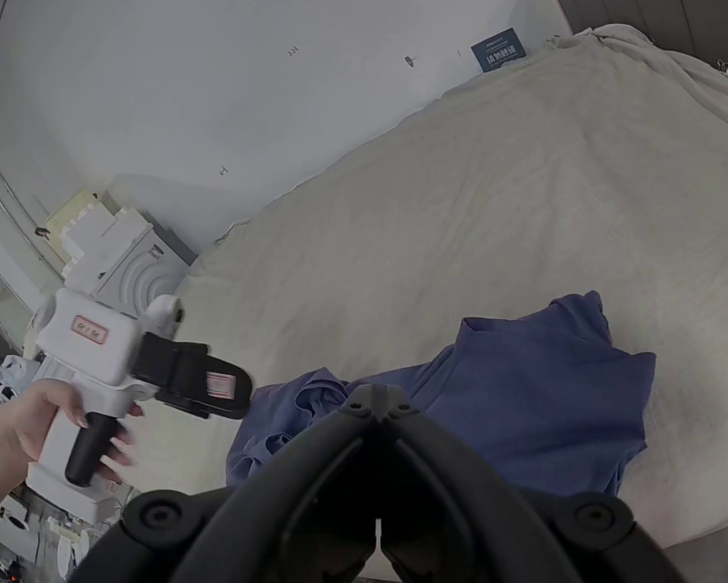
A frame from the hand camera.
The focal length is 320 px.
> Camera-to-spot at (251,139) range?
Around 121.0 centimeters.
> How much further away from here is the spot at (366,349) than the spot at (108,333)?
Around 15.8 centimeters.
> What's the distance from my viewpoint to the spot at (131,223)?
Around 144.6 centimeters.
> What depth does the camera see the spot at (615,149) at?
Around 29.8 centimeters.
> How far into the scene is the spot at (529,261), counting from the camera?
Around 31.3 centimeters.
